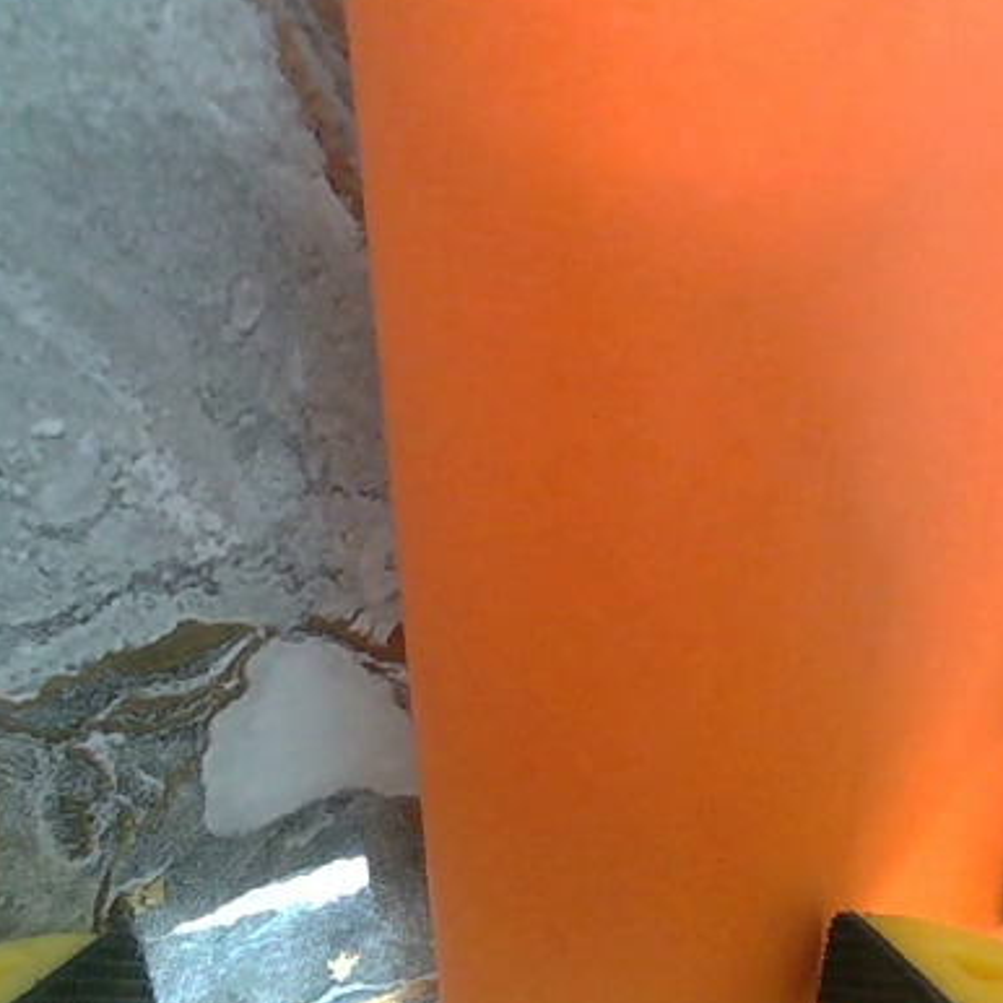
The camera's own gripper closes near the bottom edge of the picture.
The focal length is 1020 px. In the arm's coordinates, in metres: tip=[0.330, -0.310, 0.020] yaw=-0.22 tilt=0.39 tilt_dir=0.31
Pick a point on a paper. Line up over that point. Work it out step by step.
Paper: at (734, 482)
Spot straight below the gripper: (452, 932)
Offset right in the picture: about 0.025 m
Offset up in the picture: about 0.044 m
Picture right, in the arm's axes = (cos(yaw), sin(yaw)) = (cos(-0.22), sin(-0.22)) = (0.976, -0.218)
Picture up, in the arm's axes = (-sin(yaw), cos(yaw)) = (0.218, 0.976)
Move = offset right * picture right + offset up * picture up = 0.025 * (0.976, -0.218) + 0.044 * (0.218, 0.976) = (0.034, 0.037) m
Target = tip + move = (0.330, -0.310) + (0.034, 0.037) = (0.364, -0.273) m
Length of the move = sqrt(0.034^2 + 0.037^2) = 0.050 m
Lined up to begin with (within 0.02 m)? 0.050 >= 0.02, so no
